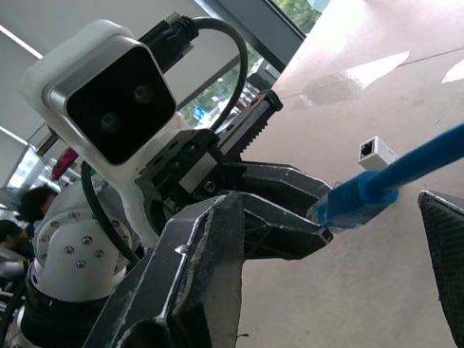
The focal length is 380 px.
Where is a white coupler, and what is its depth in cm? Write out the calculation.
Position in the image: (371, 153)
Edge pixels: (362, 167), (385, 144)
Size in pixels = √((385 − 362)² + (167 − 144)²) = 33 px
True size ≈ 2.5 cm
Distance = focal length × true size ÷ size in pixels = 380 × 2.5 ÷ 33 = 28.8 cm
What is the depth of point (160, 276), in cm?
6.3
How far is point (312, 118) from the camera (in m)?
0.469
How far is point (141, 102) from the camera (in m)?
0.159
